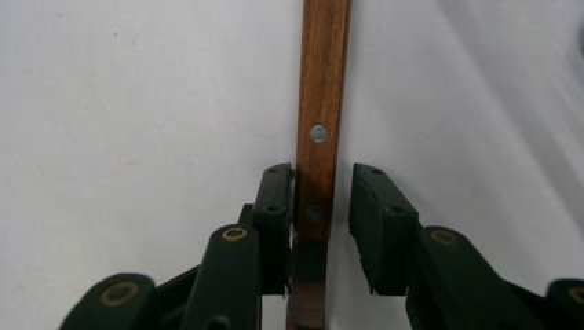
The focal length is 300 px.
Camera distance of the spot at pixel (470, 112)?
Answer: 4.2 in
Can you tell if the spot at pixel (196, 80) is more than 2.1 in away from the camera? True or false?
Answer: True
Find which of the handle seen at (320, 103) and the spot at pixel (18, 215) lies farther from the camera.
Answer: The spot at pixel (18, 215)
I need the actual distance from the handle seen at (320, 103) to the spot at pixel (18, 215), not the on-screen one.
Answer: 4.8 in
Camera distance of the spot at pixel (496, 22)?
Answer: 4.1 in
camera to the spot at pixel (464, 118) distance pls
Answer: 4.2 in
